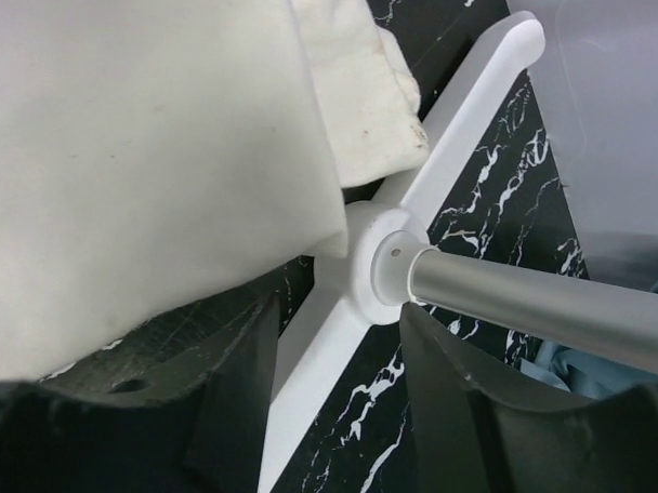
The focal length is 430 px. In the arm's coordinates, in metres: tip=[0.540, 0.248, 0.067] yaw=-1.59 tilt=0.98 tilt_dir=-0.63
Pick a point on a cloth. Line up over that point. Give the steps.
Cloth: at (163, 158)
Spot straight below the gripper: (261, 288)
Offset right in the image ≈ -0.053 m
Offset up in the image ≈ 0.050 m
Image right, in the arm's axes = (cos(yaw), sin(yaw)) = (cos(-1.59), sin(-1.59)) = (-0.019, -1.000)
Image up, in the arm's axes = (-sin(yaw), cos(yaw)) = (1.000, -0.019)
Move = offset right * image right + offset up * image up = -0.053 * (-0.019, -1.000) + 0.050 * (1.000, -0.019) = (0.051, 0.052) m
New position = tip + move = (0.540, 0.248) + (0.051, 0.052) = (0.591, 0.300) m
Distance to move = sqrt(0.051^2 + 0.052^2) = 0.073 m
Already lined up (within 0.02 m)? 0.073 >= 0.02, so no
